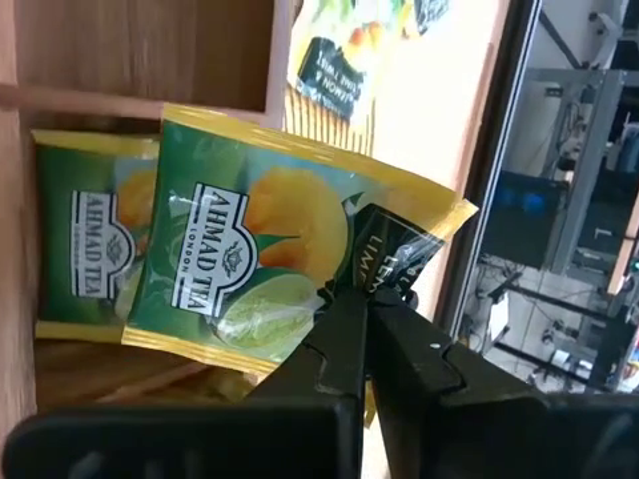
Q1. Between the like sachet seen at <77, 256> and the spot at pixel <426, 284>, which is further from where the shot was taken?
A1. The spot at pixel <426, 284>.

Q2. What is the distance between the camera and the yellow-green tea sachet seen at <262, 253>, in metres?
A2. 0.103m.

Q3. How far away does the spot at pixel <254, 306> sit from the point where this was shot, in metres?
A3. 0.107m.

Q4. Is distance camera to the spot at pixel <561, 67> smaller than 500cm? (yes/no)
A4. Yes.

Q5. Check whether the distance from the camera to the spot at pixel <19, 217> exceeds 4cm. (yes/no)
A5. Yes.

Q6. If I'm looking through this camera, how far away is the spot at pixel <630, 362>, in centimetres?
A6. 257.2cm.

